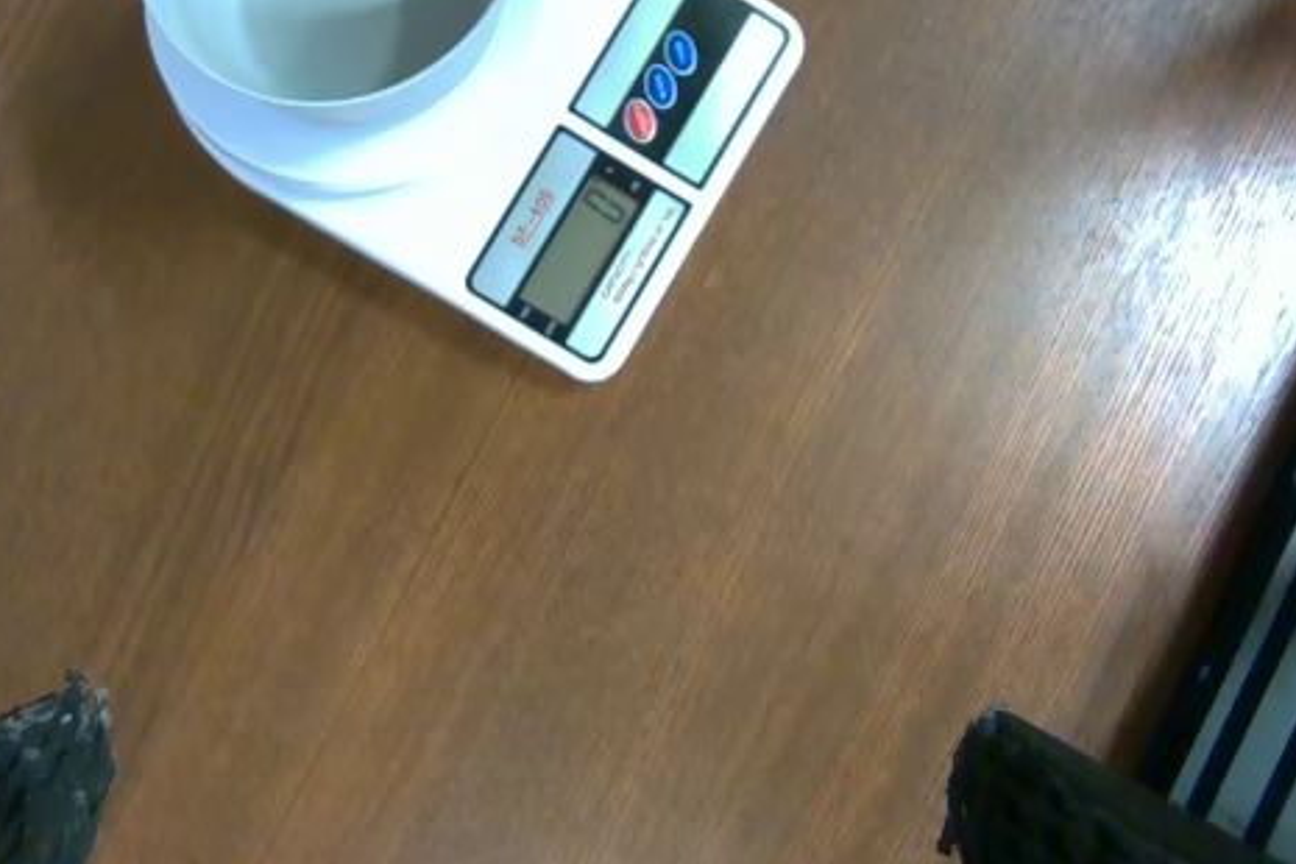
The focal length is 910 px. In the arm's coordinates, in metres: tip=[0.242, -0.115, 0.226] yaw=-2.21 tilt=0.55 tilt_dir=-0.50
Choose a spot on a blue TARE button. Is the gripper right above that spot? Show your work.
Blue TARE button: pixel (684, 51)
Spot straight below the gripper: (597, 585)
Gap right in the picture ≈ 0.031 m
Gap up in the picture ≈ 0.193 m
Picture right, in the arm's axes = (cos(yaw), sin(yaw)) = (cos(-2.21), sin(-2.21)) = (-0.597, -0.803)
Picture up, in the arm's axes = (-sin(yaw), cos(yaw)) = (0.803, -0.597)
Move = gap right · picture right + gap up · picture up = 0.031 · (-0.597, -0.803) + 0.193 · (0.803, -0.597) = (0.136, -0.140) m
New position = tip + move = (0.242, -0.115) + (0.136, -0.140) = (0.378, -0.255) m
Distance to move = √(0.136² + (-0.140)²) = 0.195 m
Lined up (within 0.02 m)? 0.195 ≥ 0.02, so no
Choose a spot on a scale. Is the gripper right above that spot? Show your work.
Scale: pixel (528, 196)
Spot straight below the gripper: (597, 585)
Gap right in the picture ≈ -0.025 m
Gap up in the picture ≈ 0.139 m
Picture right, in the arm's axes = (cos(yaw), sin(yaw)) = (cos(-2.21), sin(-2.21)) = (-0.597, -0.803)
Picture up, in the arm's axes = (-sin(yaw), cos(yaw)) = (0.803, -0.597)
Move = gap right · picture right + gap up · picture up = -0.025 · (-0.597, -0.803) + 0.139 · (0.803, -0.597) = (0.127, -0.063) m
New position = tip + move = (0.242, -0.115) + (0.127, -0.063) = (0.369, -0.178) m
Distance to move = √(0.127² + (-0.063)²) = 0.142 m
Lined up (within 0.02 m)? 0.142 ≥ 0.02, so no
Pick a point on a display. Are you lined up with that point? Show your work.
Display: pixel (558, 282)
Spot straight below the gripper: (597, 585)
Gap right in the picture ≈ -0.014 m
Gap up in the picture ≈ 0.108 m
Picture right, in the arm's axes = (cos(yaw), sin(yaw)) = (cos(-2.21), sin(-2.21)) = (-0.597, -0.803)
Picture up, in the arm's axes = (-sin(yaw), cos(yaw)) = (0.803, -0.597)
Move = gap right · picture right + gap up · picture up = -0.014 · (-0.597, -0.803) + 0.108 · (0.803, -0.597) = (0.095, -0.053) m
New position = tip + move = (0.242, -0.115) + (0.095, -0.053) = (0.337, -0.168) m
Distance to move = √(0.095² + (-0.053)²) = 0.109 m
Lined up (within 0.02 m)? 0.109 ≥ 0.02, so no
